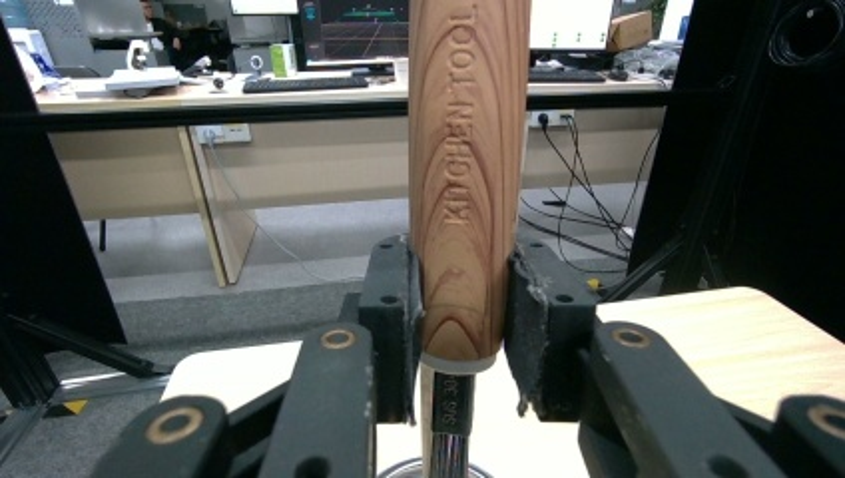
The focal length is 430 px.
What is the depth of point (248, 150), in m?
1.361
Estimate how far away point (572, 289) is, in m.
0.081
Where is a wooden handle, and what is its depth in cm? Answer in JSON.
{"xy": [467, 54], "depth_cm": 8.3}
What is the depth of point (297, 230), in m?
1.912
